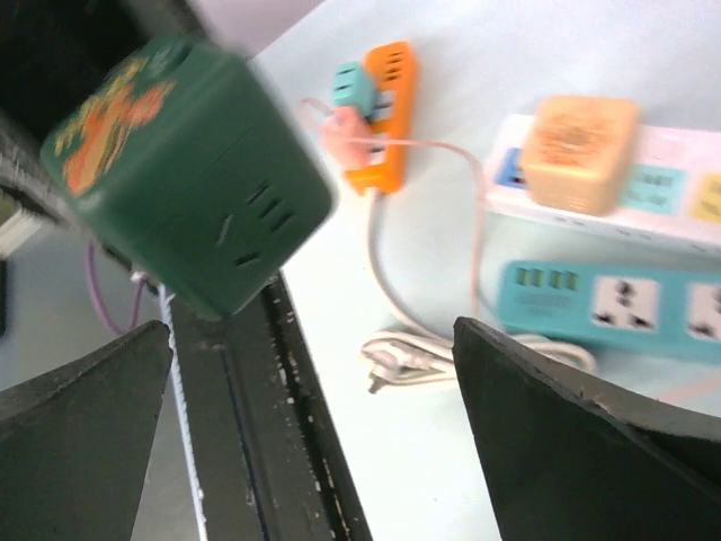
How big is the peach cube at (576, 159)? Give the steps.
Physical size ≈ 7.3 cm
Edge pixels: (565, 210), (590, 97)
Size in the image = √((590 - 565)² + (210 - 97)²) = 116 px
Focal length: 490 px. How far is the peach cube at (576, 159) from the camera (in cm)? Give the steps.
Depth = focal length · physical size / size in the image = 490 · 7.3 / 116 = 30.8 cm
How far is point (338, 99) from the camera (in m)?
0.438
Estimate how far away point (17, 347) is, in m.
0.707
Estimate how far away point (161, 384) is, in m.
0.139
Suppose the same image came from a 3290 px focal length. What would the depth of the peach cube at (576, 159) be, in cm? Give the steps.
Depth = focal length · physical size / size in the image = 3290 · 7.3 / 116 = 207.0 cm
